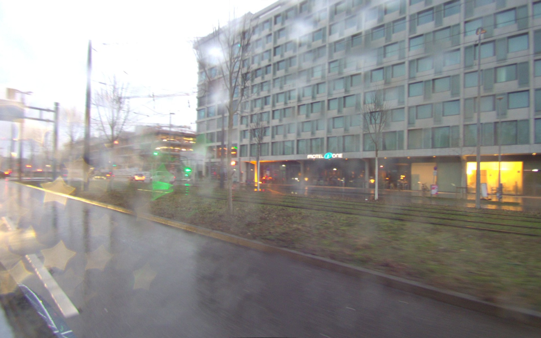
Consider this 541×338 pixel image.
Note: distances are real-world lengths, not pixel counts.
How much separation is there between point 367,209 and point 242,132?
4718cm

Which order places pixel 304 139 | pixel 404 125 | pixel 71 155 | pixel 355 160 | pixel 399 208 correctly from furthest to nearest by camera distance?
pixel 304 139 > pixel 355 160 > pixel 404 125 > pixel 71 155 > pixel 399 208

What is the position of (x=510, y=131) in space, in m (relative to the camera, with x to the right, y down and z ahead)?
(25.64, -3.77, 29.56)

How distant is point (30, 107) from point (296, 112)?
34.2 m

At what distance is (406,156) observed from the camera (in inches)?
1365

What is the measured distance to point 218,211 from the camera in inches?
384

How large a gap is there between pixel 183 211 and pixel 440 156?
110ft

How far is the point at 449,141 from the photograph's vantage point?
31853mm

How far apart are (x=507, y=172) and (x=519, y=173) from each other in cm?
98

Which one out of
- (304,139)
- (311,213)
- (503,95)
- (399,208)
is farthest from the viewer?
(304,139)

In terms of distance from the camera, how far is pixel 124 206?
10.7 meters

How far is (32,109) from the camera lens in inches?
961

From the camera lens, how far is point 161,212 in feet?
30.0

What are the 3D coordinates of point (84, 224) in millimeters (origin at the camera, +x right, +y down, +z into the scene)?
(-4988, 1523, 7737)

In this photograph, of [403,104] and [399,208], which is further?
[403,104]

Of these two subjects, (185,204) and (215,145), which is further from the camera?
(215,145)

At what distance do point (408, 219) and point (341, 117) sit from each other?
34.8 m

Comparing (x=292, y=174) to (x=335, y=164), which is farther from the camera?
(x=292, y=174)

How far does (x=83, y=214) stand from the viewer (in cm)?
948

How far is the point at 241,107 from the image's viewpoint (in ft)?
29.8

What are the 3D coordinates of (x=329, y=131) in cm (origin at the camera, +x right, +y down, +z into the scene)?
(951, -538, 4255)

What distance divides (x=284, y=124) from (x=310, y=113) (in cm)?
532

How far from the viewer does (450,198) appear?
26154 mm
